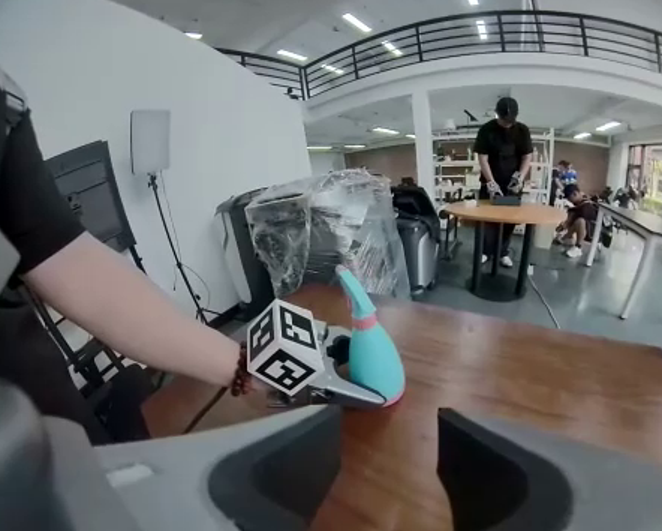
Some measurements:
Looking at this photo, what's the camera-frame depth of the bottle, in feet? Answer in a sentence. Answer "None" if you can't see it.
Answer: Judging by eye, the bottle is 0.9 feet from the camera.
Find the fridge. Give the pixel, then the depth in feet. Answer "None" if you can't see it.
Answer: None
